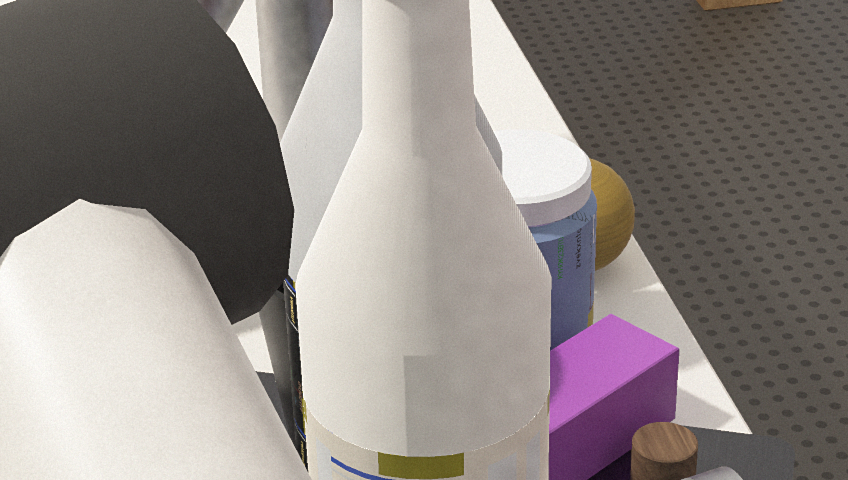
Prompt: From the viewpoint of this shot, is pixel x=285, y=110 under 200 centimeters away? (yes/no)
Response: yes

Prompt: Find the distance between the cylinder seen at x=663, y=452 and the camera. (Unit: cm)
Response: ~72.7 centimeters

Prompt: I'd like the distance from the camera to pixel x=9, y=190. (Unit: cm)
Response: ~36.0 centimeters

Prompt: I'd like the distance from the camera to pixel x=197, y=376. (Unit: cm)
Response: ~34.8 centimeters

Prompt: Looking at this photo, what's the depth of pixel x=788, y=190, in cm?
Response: ~273.6 centimeters

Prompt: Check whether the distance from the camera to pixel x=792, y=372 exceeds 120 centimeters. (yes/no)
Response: yes

